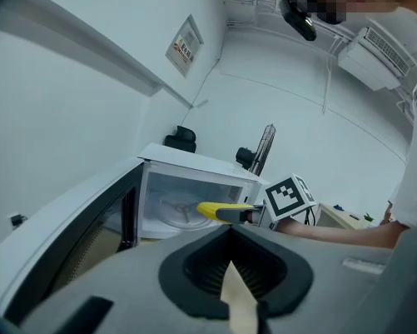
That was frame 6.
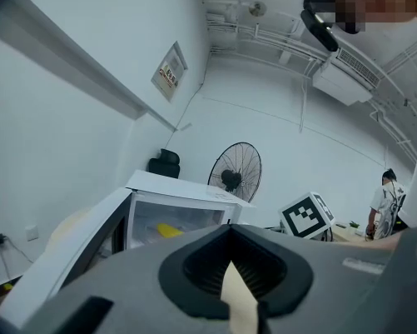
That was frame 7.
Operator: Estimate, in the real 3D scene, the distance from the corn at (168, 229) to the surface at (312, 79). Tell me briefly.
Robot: That's roughly 2.72 m.
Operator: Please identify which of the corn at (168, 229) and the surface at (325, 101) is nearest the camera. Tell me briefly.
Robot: Should be the corn at (168, 229).
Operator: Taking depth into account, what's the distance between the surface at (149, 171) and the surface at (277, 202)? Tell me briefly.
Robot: About 1.70 m, straight-line.
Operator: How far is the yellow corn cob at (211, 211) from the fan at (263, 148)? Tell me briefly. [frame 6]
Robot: That's roughly 1.02 m.
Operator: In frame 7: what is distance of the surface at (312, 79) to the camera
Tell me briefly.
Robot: Roughly 1.41 m from the viewpoint.
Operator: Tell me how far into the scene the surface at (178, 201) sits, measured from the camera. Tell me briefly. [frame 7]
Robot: Depth: 0.35 m.
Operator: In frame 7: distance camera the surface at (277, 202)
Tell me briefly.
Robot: Roughly 1.58 m from the viewpoint.
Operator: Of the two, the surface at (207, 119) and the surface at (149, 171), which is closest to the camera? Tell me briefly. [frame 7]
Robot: The surface at (149, 171) is nearer.
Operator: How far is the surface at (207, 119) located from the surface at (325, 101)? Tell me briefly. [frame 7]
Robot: Straight line: 2.14 m.
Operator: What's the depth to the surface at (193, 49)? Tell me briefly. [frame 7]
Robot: The surface at (193, 49) sits about 1.29 m away.
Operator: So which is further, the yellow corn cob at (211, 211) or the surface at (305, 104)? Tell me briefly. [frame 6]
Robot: My answer is the surface at (305, 104).
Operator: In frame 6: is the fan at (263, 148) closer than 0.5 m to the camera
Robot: No.
